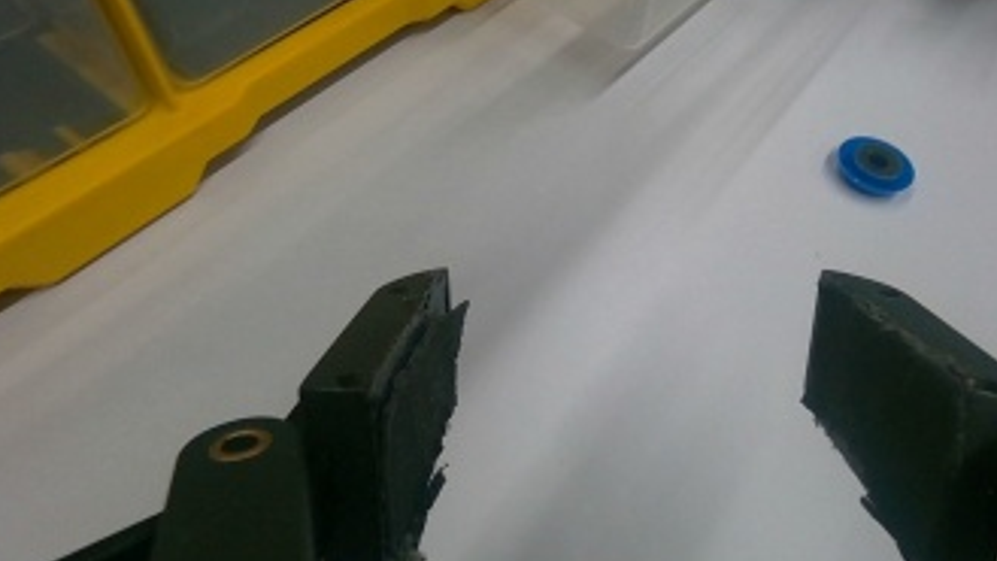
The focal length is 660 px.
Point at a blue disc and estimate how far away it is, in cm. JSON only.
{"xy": [877, 171], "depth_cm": 24.7}
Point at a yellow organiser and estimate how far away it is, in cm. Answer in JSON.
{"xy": [134, 25], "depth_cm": 18.9}
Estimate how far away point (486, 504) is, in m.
0.171
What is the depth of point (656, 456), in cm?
18.2
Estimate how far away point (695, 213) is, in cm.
23.7
